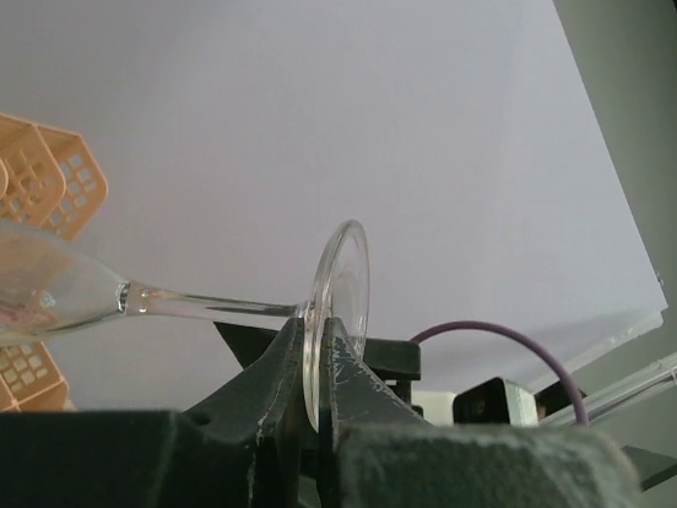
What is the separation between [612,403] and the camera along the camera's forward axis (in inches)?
28.79

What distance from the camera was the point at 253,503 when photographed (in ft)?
0.185

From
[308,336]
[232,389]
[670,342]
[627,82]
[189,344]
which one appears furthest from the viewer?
[670,342]

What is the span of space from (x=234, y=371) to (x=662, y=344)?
213.5 cm

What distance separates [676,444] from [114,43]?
2638mm

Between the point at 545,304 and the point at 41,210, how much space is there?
29.35 inches

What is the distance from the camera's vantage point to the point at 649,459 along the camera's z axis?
0.625 metres

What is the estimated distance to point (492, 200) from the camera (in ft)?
2.440

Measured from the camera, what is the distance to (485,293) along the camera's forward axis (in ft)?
2.593

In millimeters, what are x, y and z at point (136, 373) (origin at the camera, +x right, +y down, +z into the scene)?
(-321, 190, 760)

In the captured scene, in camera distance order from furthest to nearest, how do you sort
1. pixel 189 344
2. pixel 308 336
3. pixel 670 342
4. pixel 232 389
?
pixel 670 342, pixel 189 344, pixel 308 336, pixel 232 389

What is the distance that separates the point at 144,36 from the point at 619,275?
0.831 meters

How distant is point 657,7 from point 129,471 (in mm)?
2375

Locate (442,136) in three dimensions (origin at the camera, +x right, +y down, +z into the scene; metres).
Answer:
(0.155, -0.175, 0.710)

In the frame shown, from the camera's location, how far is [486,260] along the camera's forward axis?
2.540ft

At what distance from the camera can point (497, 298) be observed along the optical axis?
2.605 feet

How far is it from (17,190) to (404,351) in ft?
1.566

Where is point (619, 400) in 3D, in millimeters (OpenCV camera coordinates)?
(435, 226, 729)

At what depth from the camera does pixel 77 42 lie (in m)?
0.652

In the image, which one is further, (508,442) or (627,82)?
(627,82)

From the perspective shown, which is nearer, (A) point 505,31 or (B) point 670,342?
(A) point 505,31

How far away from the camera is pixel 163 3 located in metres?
0.642

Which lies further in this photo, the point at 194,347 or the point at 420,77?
the point at 194,347
